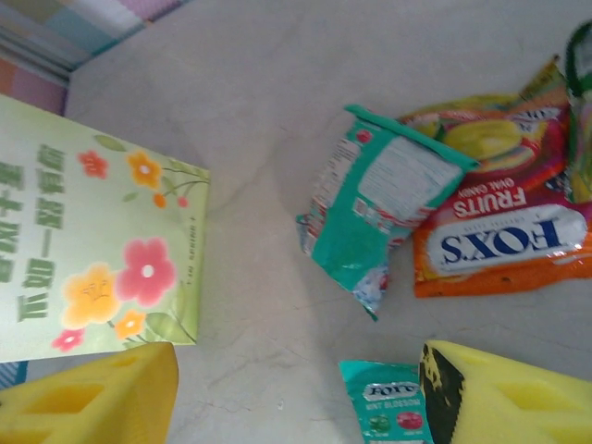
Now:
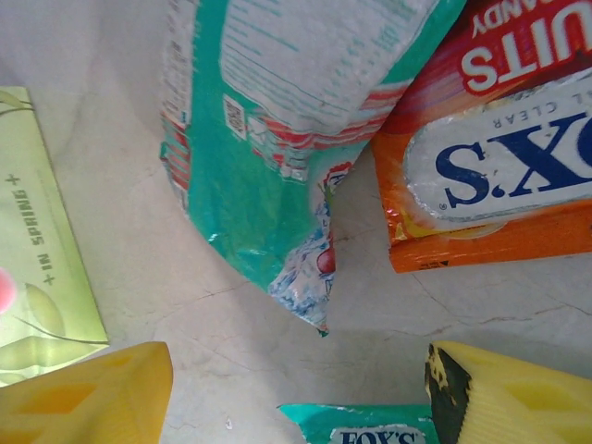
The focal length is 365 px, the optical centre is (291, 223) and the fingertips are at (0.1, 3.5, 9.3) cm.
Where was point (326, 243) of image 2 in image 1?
[386, 270]
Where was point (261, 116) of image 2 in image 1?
[375, 207]
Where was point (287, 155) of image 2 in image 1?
[384, 223]
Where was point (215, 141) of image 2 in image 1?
[343, 216]
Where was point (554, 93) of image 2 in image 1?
[485, 221]
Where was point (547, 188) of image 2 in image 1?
[483, 258]
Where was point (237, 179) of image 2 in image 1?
[352, 233]
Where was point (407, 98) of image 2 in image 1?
[432, 215]
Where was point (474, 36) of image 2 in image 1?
[459, 197]
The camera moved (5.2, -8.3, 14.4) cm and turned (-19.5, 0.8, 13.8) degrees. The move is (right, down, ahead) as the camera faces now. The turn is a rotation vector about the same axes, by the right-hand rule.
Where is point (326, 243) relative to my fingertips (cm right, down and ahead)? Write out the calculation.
In image 1: (386, 270)
Lens distortion: small
Corrected for the turn = (386, 270) rotated by (19.5, -0.8, -13.8) degrees = (376, 121)
Parallax in y = 121 - 243 = -122 px
Pixels from centre = 121 - 223 = -102 px
Depth = (focal length × move down - pixels from centre × move ahead) / parallax = (365 × (-8.3) - (-102) × 14.4) / (-122) = (-3029.5 - (-1468.8)) / (-122) = -1560.7 / (-122) = 12.8 cm
Right of the camera = (x - centre x) × depth / focal length = (326 - 291) × 12.8 / 365 = 1.2 cm
Down from the camera = (y - centre y) × depth / focal length = (243 - 223) × 12.8 / 365 = 0.7 cm
Offset = (right, down, depth) - fingertips = (1.2, 0.7, 12.8) - (0.1, 3.5, 9.3) = (1.1, -2.8, 3.5) cm
Between the fingers? no
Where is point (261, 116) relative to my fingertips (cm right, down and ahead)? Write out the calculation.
In image 1: (375, 207)
Lens distortion: small
Corrected for the turn = (375, 207) rotated by (19.5, -0.8, -13.8) degrees = (354, 55)
Parallax in x = 354 - 261 = 93 px
Pixels from centre = 354 - 291 = 63 px
Depth = (focal length × move right - pixels from centre × move ahead) / parallax = (365 × 5.2 - 63 × 14.4) / 93 = (1898 - 907.2) / 93 = 990.8 / 93 = 10.7 cm
Right of the camera = (x - centre x) × depth / focal length = (261 - 291) × 10.7 / 365 = -0.9 cm
Down from the camera = (y - centre y) × depth / focal length = (116 - 223) × 10.7 / 365 = -3.1 cm
Offset = (right, down, depth) - fingertips = (-0.9, -3.1, 10.7) - (0.1, 3.5, 9.3) = (-1.0, -6.6, 1.4) cm
Between the fingers? no
